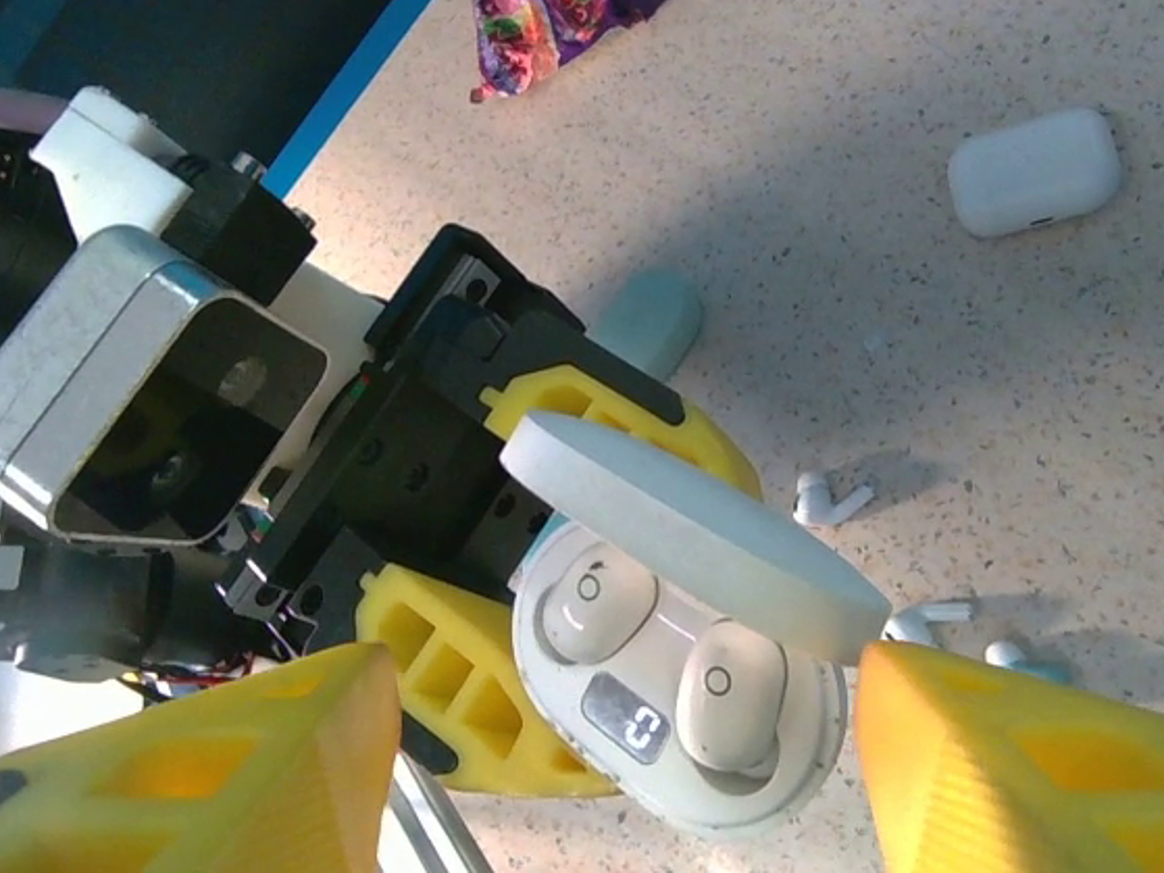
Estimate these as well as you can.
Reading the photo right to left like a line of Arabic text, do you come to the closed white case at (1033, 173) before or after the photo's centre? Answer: Before.
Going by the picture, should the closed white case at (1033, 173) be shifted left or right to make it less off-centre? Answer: Left.
